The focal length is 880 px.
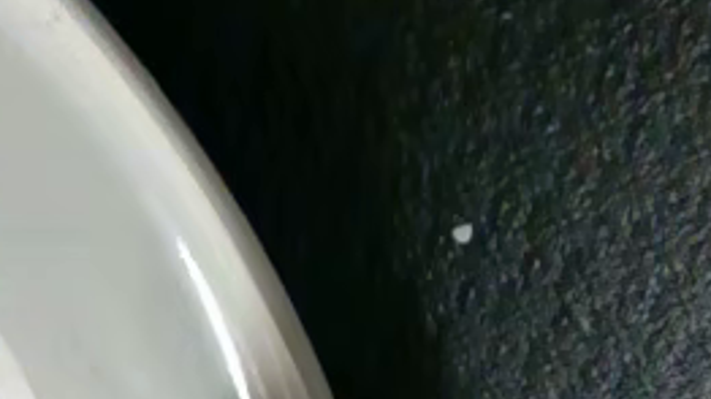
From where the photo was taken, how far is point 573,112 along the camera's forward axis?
0.263 ft

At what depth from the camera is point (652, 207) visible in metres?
0.082

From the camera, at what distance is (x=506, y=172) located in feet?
0.272

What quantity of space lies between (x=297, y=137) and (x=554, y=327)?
1.24 inches

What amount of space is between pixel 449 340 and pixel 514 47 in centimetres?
3.0

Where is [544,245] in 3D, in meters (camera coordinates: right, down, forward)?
(0.018, 0.004, 0.085)

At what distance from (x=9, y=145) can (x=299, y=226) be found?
0.030 meters

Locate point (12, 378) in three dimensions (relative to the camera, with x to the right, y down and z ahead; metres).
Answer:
(-0.038, 0.020, 0.095)

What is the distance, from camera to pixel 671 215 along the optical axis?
82 mm

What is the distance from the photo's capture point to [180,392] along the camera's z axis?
0.304 ft

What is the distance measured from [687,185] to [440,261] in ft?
0.078

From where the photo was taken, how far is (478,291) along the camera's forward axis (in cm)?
8.7

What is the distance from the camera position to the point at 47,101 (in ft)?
0.278

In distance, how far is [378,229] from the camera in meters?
0.086

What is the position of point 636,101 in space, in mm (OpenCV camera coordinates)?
(25, -9, 79)

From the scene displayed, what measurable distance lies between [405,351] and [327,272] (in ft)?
0.038

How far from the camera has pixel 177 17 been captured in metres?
0.082
